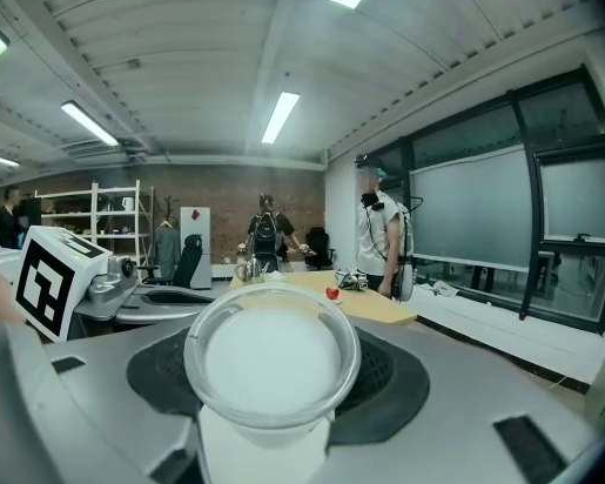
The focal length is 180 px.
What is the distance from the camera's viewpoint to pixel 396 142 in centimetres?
250.7

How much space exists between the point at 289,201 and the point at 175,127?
8.791 ft

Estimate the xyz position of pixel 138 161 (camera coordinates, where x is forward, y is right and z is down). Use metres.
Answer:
(2.420, -3.245, -1.582)

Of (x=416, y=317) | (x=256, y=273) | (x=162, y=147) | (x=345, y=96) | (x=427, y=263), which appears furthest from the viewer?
(x=162, y=147)

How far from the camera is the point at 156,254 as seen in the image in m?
2.812

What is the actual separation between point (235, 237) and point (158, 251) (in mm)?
1546

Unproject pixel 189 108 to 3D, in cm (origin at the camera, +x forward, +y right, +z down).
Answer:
(174.7, -150.9, -184.2)

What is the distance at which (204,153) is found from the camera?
3.060 metres

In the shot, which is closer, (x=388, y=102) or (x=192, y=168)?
(x=388, y=102)

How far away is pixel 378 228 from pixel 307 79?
1.816 metres

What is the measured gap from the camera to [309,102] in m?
2.004

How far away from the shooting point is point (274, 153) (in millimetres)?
3457

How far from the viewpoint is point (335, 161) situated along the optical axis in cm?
369.7

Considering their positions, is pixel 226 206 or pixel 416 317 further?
pixel 226 206

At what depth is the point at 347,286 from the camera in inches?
48.93

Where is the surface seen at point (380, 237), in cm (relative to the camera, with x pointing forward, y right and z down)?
(119.5, 53.4, -2.4)

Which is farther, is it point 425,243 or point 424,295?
point 425,243

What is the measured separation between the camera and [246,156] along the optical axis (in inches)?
123.08

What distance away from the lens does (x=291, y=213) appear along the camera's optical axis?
393.2cm

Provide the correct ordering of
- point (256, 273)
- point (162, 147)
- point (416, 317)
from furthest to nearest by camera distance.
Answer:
point (162, 147), point (256, 273), point (416, 317)

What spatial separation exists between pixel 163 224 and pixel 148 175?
50.24 inches

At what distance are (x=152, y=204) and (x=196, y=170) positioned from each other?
115.7 cm

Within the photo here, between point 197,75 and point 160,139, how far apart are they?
1909mm
